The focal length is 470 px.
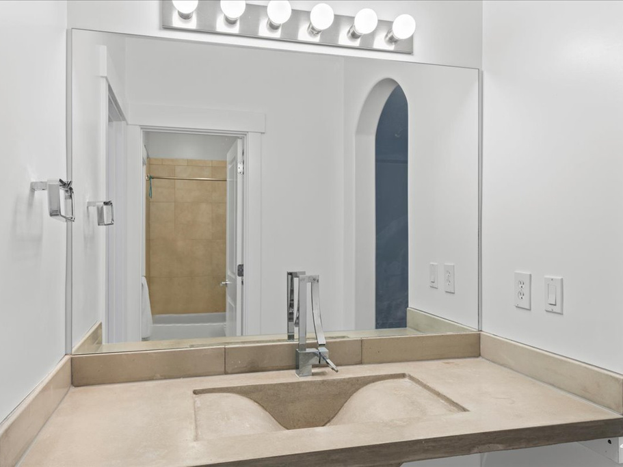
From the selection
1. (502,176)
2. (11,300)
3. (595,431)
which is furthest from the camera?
(502,176)

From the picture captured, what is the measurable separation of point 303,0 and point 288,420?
1220 millimetres

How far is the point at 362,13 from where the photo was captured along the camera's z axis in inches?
56.3

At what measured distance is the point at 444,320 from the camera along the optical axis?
5.05ft

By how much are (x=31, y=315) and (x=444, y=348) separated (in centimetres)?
116

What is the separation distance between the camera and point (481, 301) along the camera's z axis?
154 centimetres

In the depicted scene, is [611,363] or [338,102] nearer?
[611,363]

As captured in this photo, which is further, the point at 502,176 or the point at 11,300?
the point at 502,176

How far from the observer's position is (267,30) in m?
1.39

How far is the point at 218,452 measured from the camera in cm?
83

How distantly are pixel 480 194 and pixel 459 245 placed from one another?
182mm

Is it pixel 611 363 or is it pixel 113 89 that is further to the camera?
pixel 113 89

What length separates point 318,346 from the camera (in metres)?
1.33

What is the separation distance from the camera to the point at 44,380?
3.18 ft

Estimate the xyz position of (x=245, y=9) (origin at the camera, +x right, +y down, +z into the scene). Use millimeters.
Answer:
(-193, -659, 1364)

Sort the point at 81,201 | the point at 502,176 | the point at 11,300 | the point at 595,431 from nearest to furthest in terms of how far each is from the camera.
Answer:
the point at 11,300 → the point at 595,431 → the point at 81,201 → the point at 502,176

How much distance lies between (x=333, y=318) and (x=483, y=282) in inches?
20.1

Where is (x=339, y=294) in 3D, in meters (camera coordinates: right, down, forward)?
(0.09, 0.19, 1.48)

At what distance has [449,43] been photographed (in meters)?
1.53

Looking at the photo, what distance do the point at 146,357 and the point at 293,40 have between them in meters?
1.02

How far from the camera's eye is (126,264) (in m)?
1.33

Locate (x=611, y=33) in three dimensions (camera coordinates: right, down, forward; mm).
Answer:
(682, -454, 1075)

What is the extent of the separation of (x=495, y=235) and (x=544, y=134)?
0.35 metres
